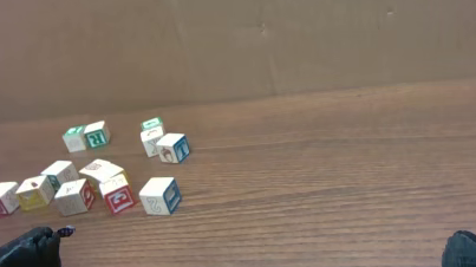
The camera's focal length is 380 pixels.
Must the end effector translate rightward to align with the lettered cube near (73, 197)?
nope
Please report the distance between the lens and the lettered cube near (73, 197).
approx. 45.0 cm
